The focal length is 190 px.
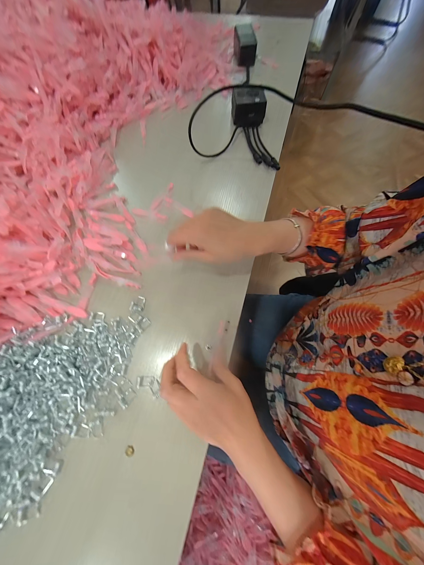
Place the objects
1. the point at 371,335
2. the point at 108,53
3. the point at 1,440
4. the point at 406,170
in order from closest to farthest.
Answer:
the point at 371,335
the point at 1,440
the point at 108,53
the point at 406,170

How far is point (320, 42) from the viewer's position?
67.24 inches

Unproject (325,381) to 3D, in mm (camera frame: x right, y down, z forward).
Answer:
(144, 126, 241)

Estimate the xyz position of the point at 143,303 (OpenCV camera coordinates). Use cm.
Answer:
(-11.5, 3.6, 31.4)

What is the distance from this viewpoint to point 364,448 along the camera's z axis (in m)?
0.18

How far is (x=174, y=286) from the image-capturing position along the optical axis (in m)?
0.32

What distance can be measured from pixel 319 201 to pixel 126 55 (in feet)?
4.26

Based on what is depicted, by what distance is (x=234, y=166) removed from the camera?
435 mm

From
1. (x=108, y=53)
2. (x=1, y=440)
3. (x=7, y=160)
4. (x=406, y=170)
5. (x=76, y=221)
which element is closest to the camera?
(x=1, y=440)

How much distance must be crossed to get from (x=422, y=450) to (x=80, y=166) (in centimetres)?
62.9

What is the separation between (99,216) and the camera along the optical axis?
0.38 meters

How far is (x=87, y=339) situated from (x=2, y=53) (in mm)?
647

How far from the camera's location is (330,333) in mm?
255

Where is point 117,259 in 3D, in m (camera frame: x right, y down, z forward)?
(-0.170, -0.040, 0.337)

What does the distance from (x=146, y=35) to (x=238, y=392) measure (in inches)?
34.67

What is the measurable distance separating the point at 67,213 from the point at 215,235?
0.34 meters

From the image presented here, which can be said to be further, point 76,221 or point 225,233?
point 76,221

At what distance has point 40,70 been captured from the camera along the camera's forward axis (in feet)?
1.33

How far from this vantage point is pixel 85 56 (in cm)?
42.9

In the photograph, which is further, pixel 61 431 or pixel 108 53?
pixel 108 53

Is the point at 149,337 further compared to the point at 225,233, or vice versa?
the point at 149,337

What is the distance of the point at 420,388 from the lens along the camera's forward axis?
0.514 feet

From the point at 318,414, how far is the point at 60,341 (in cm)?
37.8
